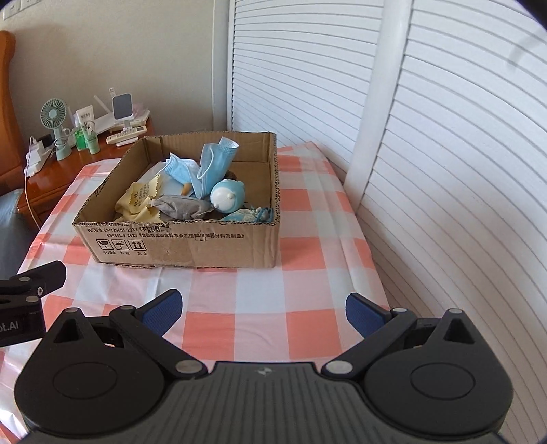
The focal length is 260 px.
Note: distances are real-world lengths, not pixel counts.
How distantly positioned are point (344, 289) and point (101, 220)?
0.343m

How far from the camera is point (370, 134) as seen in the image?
1.197 feet

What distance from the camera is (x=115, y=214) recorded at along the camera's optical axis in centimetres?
34.6

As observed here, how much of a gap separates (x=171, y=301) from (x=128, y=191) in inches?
11.77

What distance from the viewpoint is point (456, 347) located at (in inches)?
2.30

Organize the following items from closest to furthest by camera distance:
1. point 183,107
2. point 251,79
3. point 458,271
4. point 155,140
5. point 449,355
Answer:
point 449,355, point 458,271, point 155,140, point 251,79, point 183,107

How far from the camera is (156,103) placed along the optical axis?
866 mm

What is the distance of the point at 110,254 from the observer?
0.285 metres

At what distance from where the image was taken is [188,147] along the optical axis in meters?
0.442

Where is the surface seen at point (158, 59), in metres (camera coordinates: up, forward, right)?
(0.664, 0.741, -0.415)

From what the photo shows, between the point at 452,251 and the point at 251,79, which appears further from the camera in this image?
the point at 251,79

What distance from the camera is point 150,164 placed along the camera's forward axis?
45.4 centimetres

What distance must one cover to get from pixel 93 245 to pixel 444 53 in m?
0.504

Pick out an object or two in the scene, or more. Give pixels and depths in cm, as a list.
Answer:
- checked tablecloth (307, 252): 33.4 cm
- cardboard box (184, 244): 27.2 cm
- yellow cloth (136, 201): 34.7 cm
- blue tasselled pouch (246, 215): 32.4 cm
- grey cloth (181, 206): 31.0 cm
- round blue plush toy (227, 195): 32.2 cm

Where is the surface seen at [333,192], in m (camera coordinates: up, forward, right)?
(0.073, 0.433, 0.117)

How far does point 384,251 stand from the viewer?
0.421 m

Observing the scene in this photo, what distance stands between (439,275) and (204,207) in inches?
13.94

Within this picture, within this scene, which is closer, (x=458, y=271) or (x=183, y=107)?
(x=458, y=271)
